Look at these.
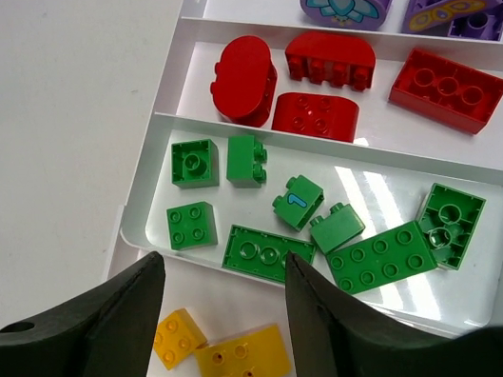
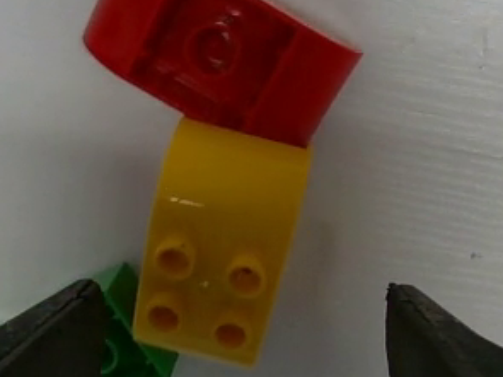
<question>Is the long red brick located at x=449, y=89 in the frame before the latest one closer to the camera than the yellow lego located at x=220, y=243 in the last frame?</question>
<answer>No</answer>
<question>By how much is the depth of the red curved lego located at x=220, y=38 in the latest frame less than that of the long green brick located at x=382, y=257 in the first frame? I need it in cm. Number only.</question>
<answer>8.4</answer>
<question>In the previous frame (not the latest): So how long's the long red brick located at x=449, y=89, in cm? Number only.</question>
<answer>6.5</answer>
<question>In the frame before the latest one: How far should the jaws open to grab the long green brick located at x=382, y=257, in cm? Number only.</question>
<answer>3.1</answer>
